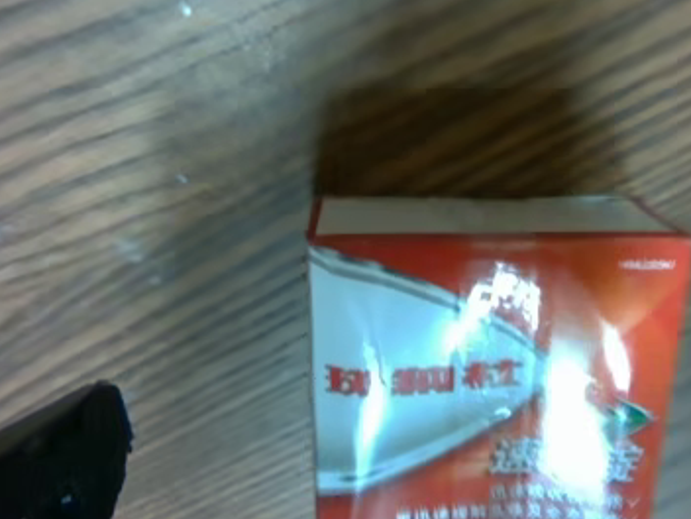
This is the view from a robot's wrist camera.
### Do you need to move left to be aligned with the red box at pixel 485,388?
No

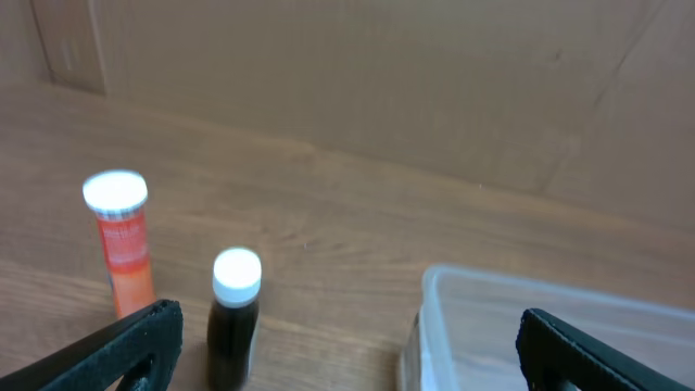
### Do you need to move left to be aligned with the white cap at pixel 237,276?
Yes

